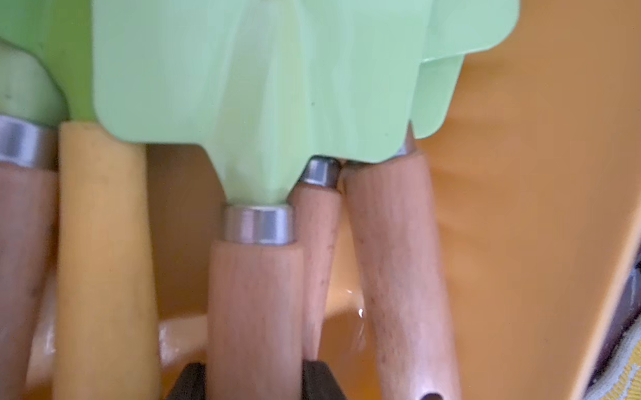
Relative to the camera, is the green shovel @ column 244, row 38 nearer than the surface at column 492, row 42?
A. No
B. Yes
B. Yes
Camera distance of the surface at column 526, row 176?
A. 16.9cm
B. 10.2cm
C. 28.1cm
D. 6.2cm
B. 10.2cm
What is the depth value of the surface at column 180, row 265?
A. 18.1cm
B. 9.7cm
B. 9.7cm
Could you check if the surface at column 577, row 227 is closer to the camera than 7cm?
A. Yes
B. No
B. No
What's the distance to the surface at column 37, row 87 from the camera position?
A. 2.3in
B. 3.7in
A. 2.3in
